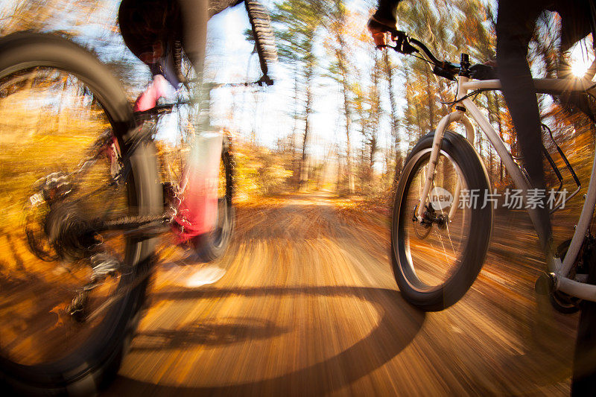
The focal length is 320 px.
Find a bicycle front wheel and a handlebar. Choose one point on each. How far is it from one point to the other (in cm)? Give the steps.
Bicycle front wheel: pixel (440, 228), depth ≈ 145.7 cm
Handlebar: pixel (438, 65), depth ≈ 134.9 cm
Offset in the image plane ≈ 70.3 cm
Depth offset = 145.7 - 134.9 = 10.8 cm
Total distance = sqrt(offset in the image plane^2 + depth offset^2) = sqrt(70.3^2 + 10.8^2) = 71.1 cm
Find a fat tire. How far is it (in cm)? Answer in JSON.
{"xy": [477, 225], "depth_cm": 104.7}
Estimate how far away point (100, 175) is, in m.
1.163
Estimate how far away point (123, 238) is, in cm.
115.8
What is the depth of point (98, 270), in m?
1.046
